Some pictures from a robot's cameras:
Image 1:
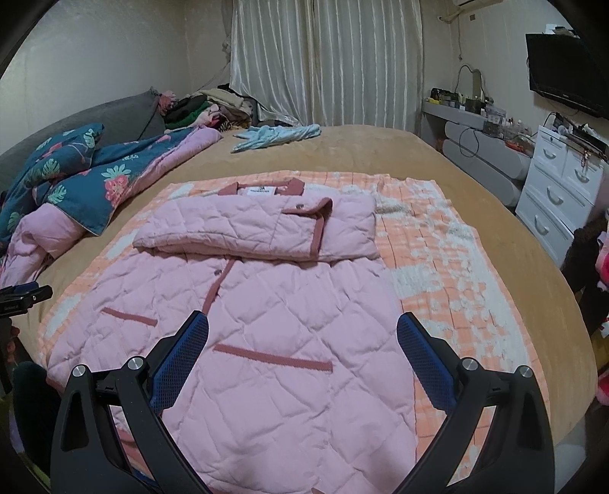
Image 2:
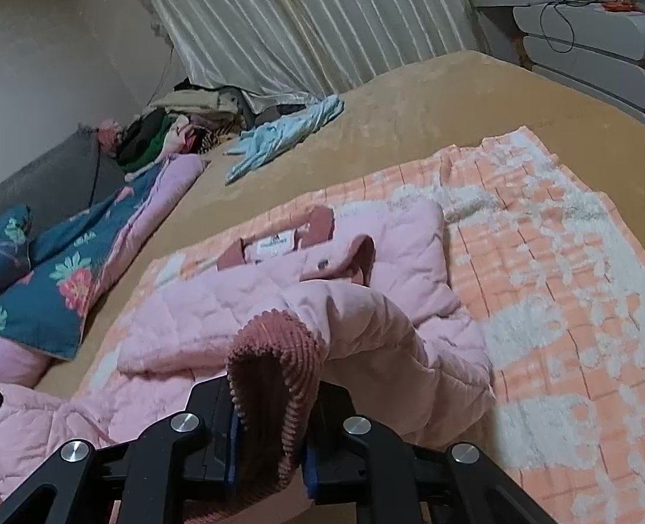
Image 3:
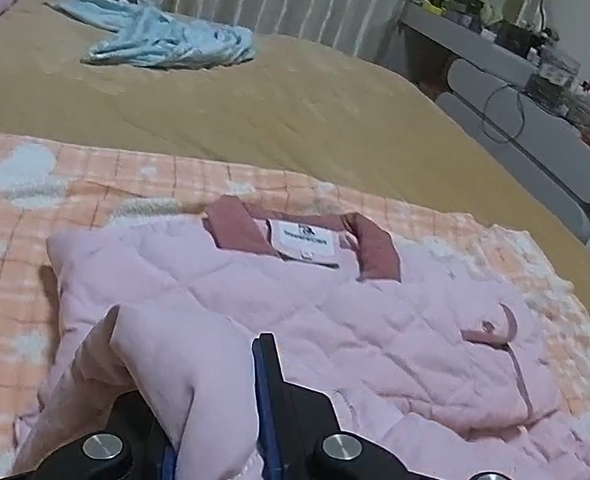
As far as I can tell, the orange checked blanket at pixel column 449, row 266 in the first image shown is 37.0 cm from the camera.
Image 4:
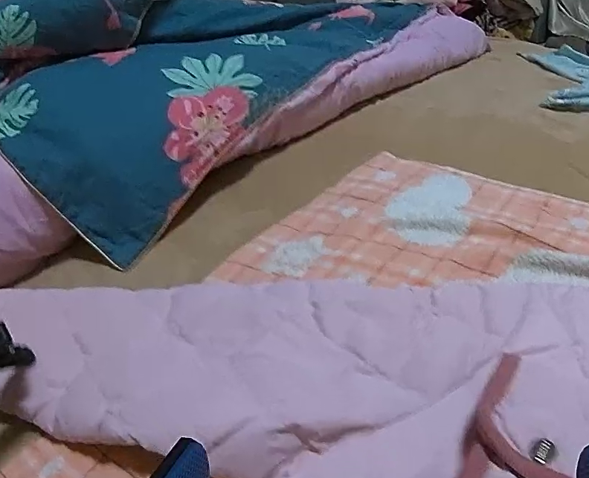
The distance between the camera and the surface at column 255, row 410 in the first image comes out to 18.8 cm.
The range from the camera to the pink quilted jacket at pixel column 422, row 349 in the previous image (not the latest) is 42.1 cm.
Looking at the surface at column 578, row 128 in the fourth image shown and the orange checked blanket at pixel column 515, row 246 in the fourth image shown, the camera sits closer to the orange checked blanket at pixel column 515, row 246 in the fourth image shown.
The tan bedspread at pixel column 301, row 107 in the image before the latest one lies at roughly 107.2 cm from the camera.
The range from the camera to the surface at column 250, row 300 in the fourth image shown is 35.9 cm.
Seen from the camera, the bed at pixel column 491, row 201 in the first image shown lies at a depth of 56.7 cm.
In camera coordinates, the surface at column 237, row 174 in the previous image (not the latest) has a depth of 70.4 cm.
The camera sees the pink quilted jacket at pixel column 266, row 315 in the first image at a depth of 29.7 cm.
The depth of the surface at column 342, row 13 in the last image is 98.4 cm.
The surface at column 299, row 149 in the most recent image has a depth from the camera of 68.6 cm.
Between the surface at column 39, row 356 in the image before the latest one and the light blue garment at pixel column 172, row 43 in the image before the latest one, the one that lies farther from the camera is the light blue garment at pixel column 172, row 43 in the image before the latest one.
